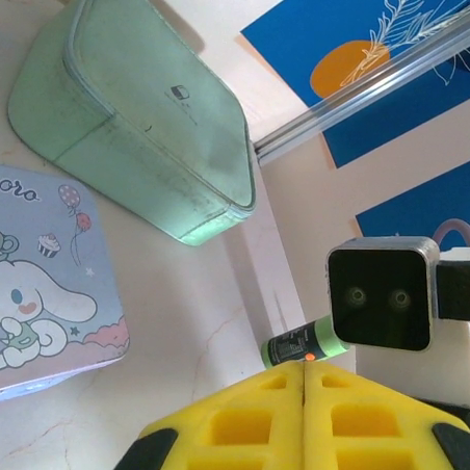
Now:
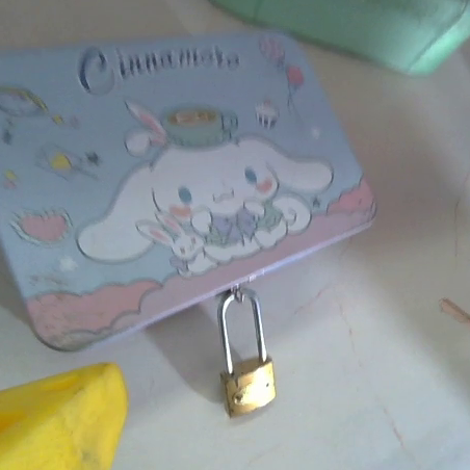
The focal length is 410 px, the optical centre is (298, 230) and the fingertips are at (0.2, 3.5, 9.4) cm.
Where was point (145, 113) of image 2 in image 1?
out of view
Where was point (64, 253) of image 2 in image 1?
out of view
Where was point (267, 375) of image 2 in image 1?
out of view
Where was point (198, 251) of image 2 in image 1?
out of view
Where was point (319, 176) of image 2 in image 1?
[83, 309]
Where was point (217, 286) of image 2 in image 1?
out of view
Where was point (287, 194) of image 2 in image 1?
[48, 320]
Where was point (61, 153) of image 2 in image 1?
out of view
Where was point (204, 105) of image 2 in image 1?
out of view
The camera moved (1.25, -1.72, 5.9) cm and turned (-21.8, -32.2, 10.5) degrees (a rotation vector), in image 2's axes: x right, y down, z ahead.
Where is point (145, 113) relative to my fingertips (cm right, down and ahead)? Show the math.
Match in image 1: out of view, so can't triangulate
Depth ≈ 18.9 cm
Right of the camera = (x - centre x) · depth / focal length = (145 - 298) · 18.9 / 410 = -7.1 cm
Down from the camera = (y - centre y) · depth / focal length = (113 - 230) · 18.9 / 410 = -5.4 cm
Offset = (right, down, depth) - fingertips = (-7.1, -5.4, 18.9) - (0.2, 3.5, 9.4) = (-7.3, -8.9, 9.5) cm
Would the fingertips close on that exact spot? no
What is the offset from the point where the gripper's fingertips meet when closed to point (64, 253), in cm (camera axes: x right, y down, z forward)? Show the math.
Match in image 1: out of view, so can't triangulate
Depth ≈ 15.7 cm
Right of the camera = (x - centre x) · depth / focal length = (64 - 298) · 15.7 / 410 = -9.0 cm
Down from the camera = (y - centre y) · depth / focal length = (253 - 230) · 15.7 / 410 = 0.9 cm
Offset = (right, down, depth) - fingertips = (-9.0, 0.9, 15.7) - (0.2, 3.5, 9.4) = (-9.2, -2.6, 6.3) cm
Would the fingertips close on that exact spot? no
